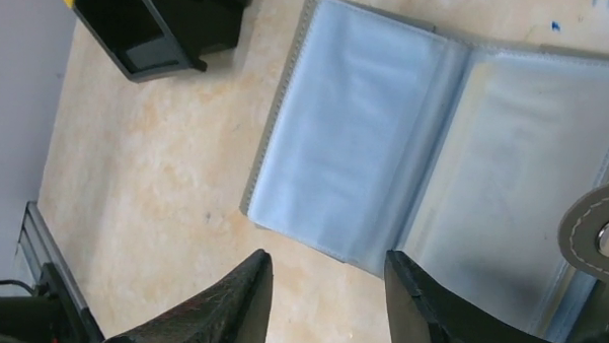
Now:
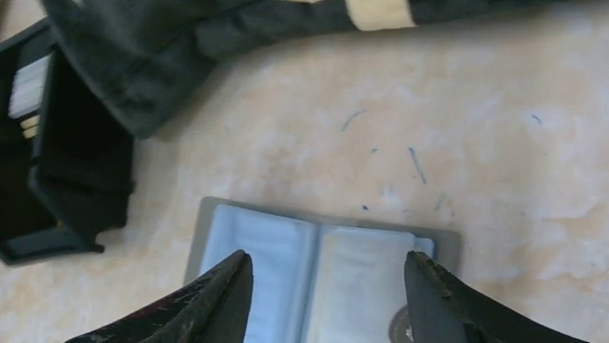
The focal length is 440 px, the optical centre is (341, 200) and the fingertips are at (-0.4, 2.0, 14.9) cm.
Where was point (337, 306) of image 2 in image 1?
[469, 175]
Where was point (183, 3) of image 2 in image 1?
out of view
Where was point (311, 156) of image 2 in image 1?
out of view
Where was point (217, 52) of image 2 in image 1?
out of view
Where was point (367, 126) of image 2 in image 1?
out of view
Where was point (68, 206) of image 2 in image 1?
[170, 8]
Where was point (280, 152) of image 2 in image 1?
out of view
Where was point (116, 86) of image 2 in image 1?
out of view
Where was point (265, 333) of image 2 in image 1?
[361, 194]
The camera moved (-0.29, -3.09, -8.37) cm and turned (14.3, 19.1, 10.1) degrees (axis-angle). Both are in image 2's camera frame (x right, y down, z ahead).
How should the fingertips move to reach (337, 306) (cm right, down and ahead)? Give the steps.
In image 1: (469, 175)
Lens distortion: small
With the camera's turn undone = (469, 175) rotated by (-14.3, -19.1, -10.1) degrees = (323, 276)
Disparity in y = 276 − 306 = -30 px
Pixels from centre = 276 − 200 = 76 px
Depth = (focal length × move down − pixels from centre × move ahead) / disparity = (440 × (-3.09) − 76 × (-8.37)) / (-30) = (-1359.6 − (-636.12)) / (-30) = -723.48 / (-30) = 24.1 cm
Right of the camera = (x − centre x) × depth / focal length = (337 − 341) × 24.1 / 440 = -0.2 cm
Down from the camera = (y − centre y) × depth / focal length = (306 − 200) × 24.1 / 440 = 5.8 cm
From the fingertips = (right, down, depth) − fingertips = (-0.2, 5.8, 24.1) − (-0.4, 2.0, 14.9) = (0.2, 3.8, 9.2) cm
Between the fingers? no
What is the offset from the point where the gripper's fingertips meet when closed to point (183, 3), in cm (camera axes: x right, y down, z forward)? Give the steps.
In image 1: out of view, so can't triangulate
Depth by eye ≈ 25.0 cm
Right of the camera ≈ -9.1 cm
Down from the camera ≈ -11.3 cm
From the fingertips = (right, down, depth) − fingertips = (-9.1, -11.3, 25.0) − (-0.4, 2.0, 14.9) = (-8.7, -13.3, 10.1) cm
Between the fingers? no
